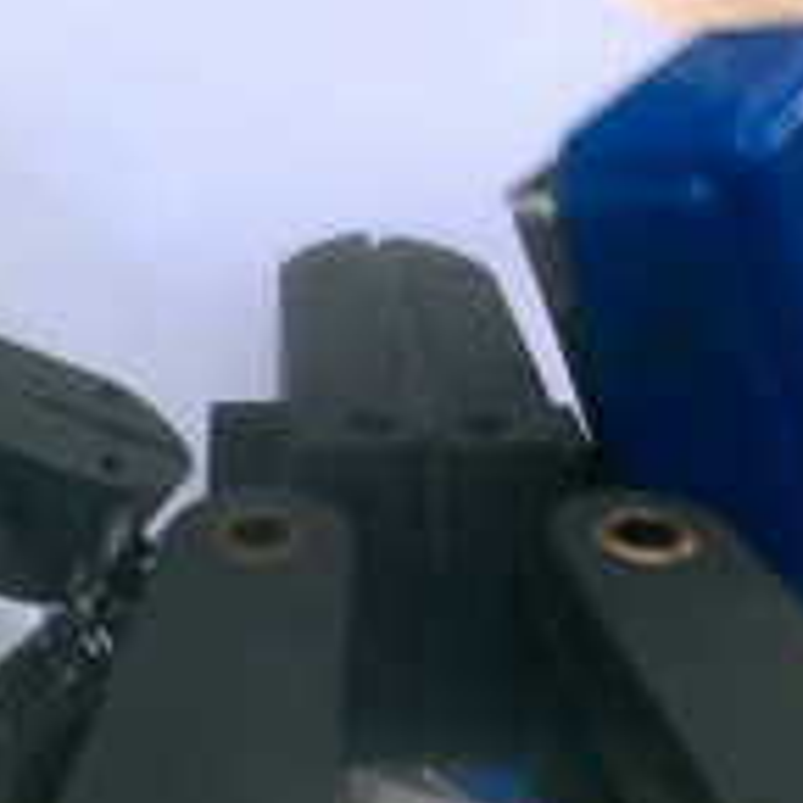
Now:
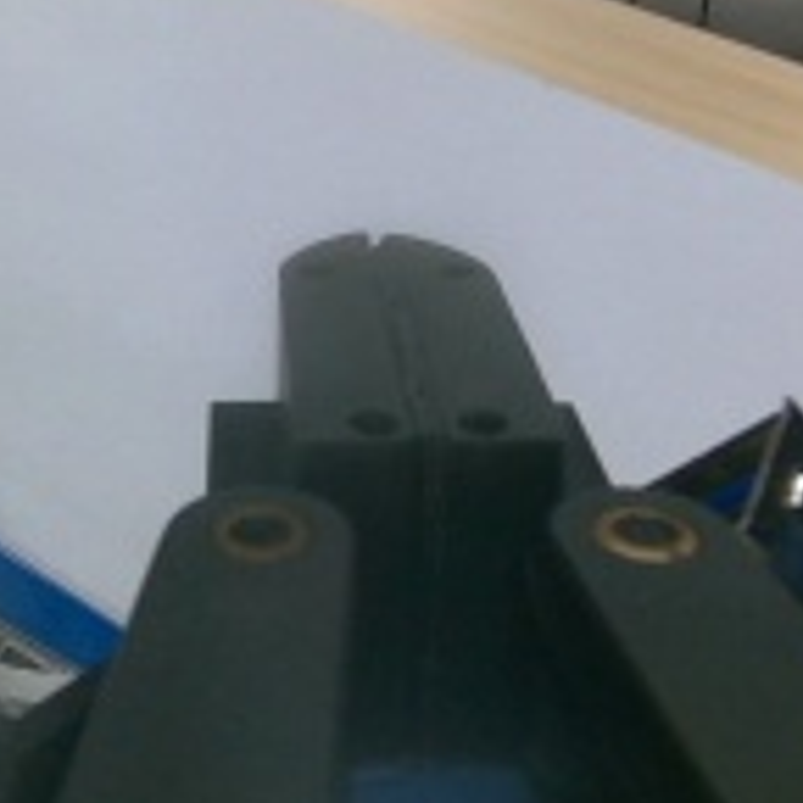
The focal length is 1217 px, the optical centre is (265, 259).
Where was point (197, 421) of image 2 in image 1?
hidden
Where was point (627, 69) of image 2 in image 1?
out of view
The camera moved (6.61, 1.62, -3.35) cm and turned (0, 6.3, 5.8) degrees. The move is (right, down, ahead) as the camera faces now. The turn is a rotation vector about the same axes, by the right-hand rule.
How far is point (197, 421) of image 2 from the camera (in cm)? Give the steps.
Match in image 1: hidden, so can't triangulate
Depth by eye ≈ 23.2 cm
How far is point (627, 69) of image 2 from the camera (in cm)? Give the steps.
Match in image 1: out of view, so can't triangulate
Depth by eye ≈ 38.3 cm
